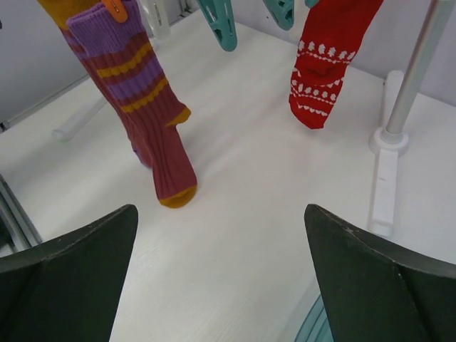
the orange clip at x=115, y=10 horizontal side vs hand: left
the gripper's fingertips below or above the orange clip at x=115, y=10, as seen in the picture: below
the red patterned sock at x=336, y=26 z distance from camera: 13.3 inches
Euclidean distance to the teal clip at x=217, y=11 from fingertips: 6.6 inches
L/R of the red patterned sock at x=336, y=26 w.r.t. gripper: right
